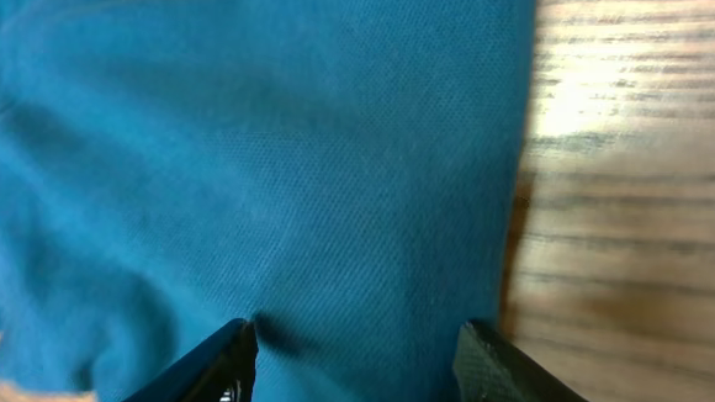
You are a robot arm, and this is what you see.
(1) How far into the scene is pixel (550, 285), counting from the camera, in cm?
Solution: Estimated at 11.2 cm.
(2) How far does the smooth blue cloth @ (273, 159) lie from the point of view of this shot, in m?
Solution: That's 0.122 m.
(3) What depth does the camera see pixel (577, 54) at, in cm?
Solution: That's 10.7 cm.
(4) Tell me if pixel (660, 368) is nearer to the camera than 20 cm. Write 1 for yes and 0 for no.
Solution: 1
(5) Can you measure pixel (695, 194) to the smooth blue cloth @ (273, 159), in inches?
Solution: Roughly 4.4 in.
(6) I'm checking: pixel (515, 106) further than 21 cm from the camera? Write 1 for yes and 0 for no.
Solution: 0
